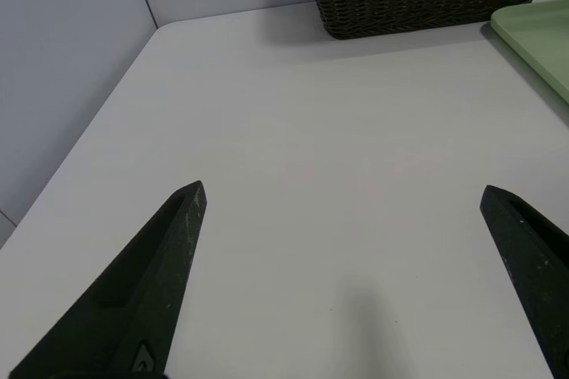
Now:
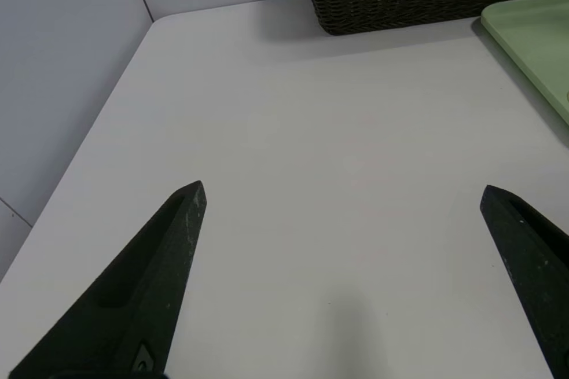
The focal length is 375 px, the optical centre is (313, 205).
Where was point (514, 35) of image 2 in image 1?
[525, 38]
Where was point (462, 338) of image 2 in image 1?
[483, 349]
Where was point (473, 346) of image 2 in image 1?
[496, 359]
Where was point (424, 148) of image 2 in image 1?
[435, 148]
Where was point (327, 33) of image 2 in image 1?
[333, 37]
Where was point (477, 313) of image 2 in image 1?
[499, 321]
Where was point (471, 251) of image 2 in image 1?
[489, 255]
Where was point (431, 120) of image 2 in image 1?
[442, 120]
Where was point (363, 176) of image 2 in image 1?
[370, 176]
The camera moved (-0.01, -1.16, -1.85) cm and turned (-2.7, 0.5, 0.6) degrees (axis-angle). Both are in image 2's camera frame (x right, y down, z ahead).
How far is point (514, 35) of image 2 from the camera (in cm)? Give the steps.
Match in image 1: (525, 38)
Lens distortion: small
Corrected for the turn = (525, 38) rotated by (2.7, -0.5, -0.6) degrees = (524, 15)
Parallax in y = 15 - 35 = -20 px
Pixels from centre = 15 - 205 = -190 px
Depth = (focal length × move down - pixels from centre × move ahead) / parallax = (375 × (-1.16) - (-190) × (-1.85)) / (-20) = (-435 - 351.5) / (-20) = -786.5 / (-20) = 39.3 cm
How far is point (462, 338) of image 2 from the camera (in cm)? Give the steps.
Match in image 1: (483, 349)
Lens distortion: small
Corrected for the turn = (483, 349) rotated by (2.7, -0.5, -0.6) degrees = (478, 327)
Parallax in x = 478 - 462 = 16 px
Pixels from centre = 478 - 313 = 165 px
Depth = (focal length × move right - pixels from centre × move ahead) / parallax = (375 × (-0.01) - 165 × (-1.85)) / 16 = (-3.75 - (-305.25)) / 16 = 301.5 / 16 = 18.8 cm
